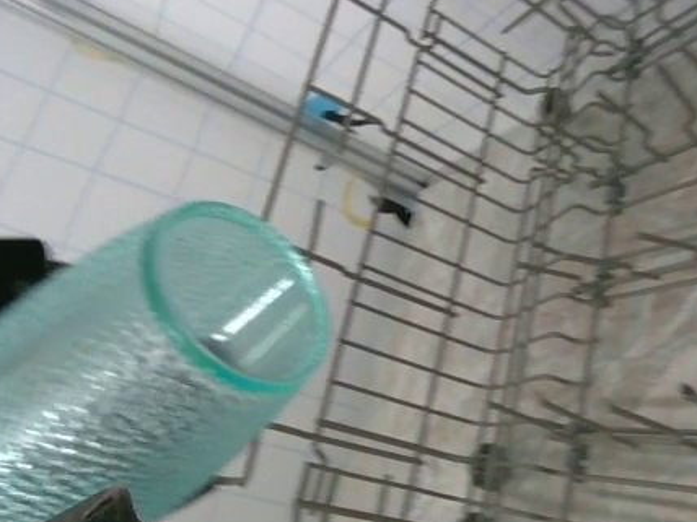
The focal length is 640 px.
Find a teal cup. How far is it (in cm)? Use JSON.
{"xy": [122, 358], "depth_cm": 13.7}
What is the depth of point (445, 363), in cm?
64.1
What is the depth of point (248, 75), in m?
0.774
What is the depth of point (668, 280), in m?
0.428
